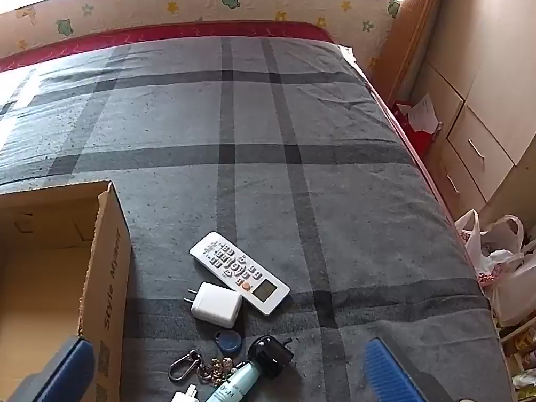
length estimate for the white remote at (239, 272): 13.3 centimetres
deeper of the open cardboard box at (102, 294) and the bed at (291, 193): The bed
nearer the camera, the teal bottle at (228, 396) or the blue tag at (229, 342): The teal bottle
farther from viewpoint the white charger at (216, 303) vs the black plug at (269, 355): The white charger
